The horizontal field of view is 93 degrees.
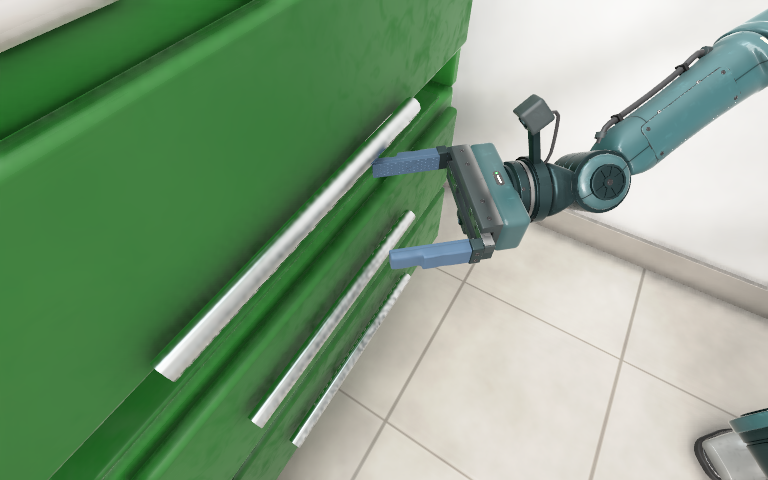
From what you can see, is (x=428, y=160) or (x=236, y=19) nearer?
(x=236, y=19)

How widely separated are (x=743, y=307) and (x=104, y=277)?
50.33 inches

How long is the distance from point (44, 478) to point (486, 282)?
0.895 meters

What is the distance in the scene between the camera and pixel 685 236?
87.4 centimetres

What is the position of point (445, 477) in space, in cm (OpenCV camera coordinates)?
(12.3, 47.5, 73.1)

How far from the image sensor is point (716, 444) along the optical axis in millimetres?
712

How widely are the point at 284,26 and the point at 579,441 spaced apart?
2.946 feet

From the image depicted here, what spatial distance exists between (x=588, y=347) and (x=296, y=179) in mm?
845

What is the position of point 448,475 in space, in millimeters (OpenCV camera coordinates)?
(129, 472, 733)

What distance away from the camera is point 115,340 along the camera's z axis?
0.237m

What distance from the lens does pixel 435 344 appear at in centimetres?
88.8

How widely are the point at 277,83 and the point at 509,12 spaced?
671 millimetres

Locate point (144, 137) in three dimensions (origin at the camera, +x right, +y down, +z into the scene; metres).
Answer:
(-0.129, -0.055, 0.197)

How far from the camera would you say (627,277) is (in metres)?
0.978

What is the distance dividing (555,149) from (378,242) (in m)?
0.578

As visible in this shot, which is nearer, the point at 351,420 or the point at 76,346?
the point at 76,346

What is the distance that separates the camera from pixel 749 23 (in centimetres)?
36.7

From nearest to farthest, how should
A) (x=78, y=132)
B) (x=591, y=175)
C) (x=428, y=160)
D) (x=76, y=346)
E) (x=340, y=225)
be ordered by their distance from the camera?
(x=78, y=132), (x=76, y=346), (x=591, y=175), (x=428, y=160), (x=340, y=225)

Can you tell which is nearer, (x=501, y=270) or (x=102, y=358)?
(x=102, y=358)

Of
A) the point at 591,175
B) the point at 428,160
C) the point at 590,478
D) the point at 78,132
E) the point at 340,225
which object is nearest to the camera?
the point at 78,132

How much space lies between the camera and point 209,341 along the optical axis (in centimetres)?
27.3

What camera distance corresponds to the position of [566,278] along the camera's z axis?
0.981 metres

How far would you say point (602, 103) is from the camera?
0.762 meters
